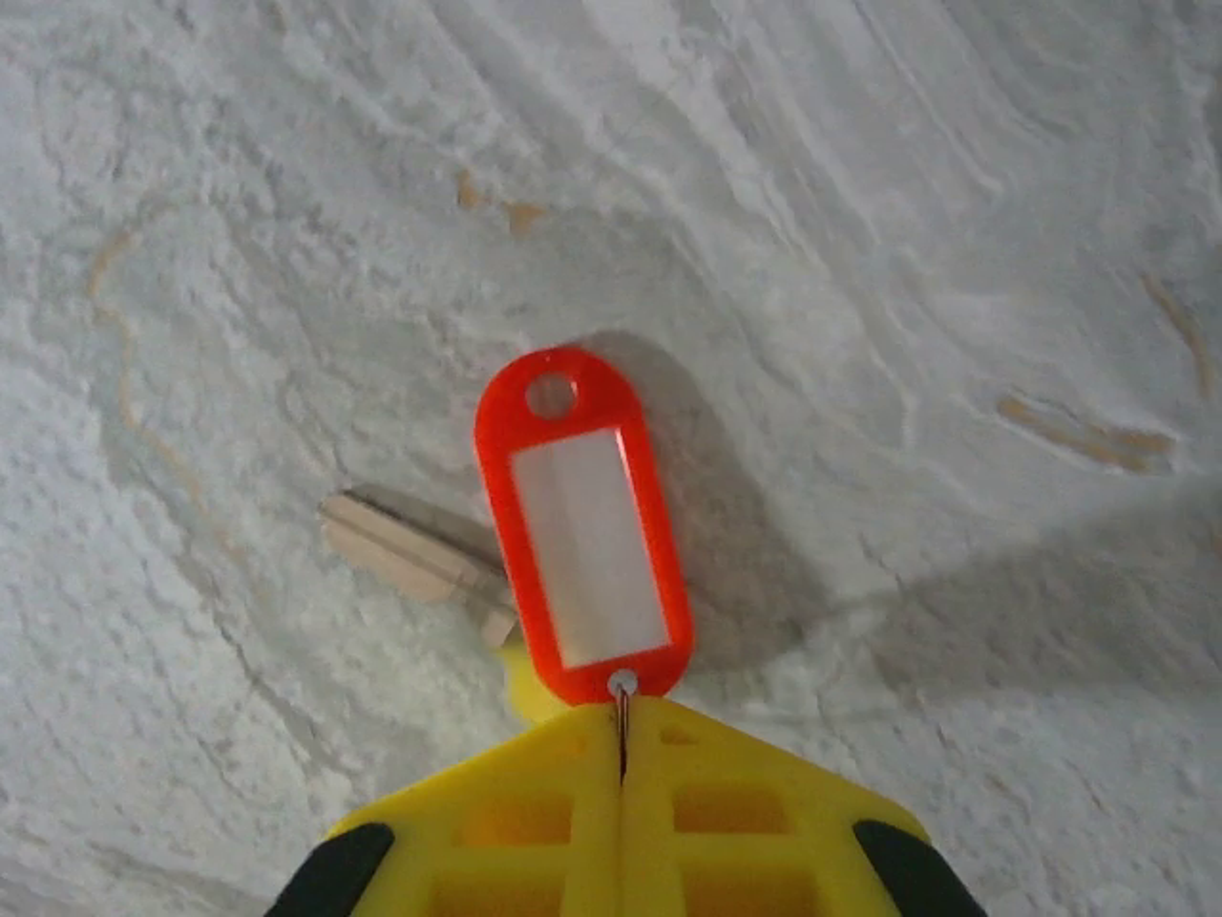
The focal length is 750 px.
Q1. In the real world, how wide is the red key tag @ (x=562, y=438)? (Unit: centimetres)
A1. 2.1 centimetres

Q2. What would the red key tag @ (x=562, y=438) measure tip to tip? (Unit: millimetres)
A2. 43 millimetres

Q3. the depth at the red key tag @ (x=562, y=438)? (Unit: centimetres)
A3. 9.5 centimetres

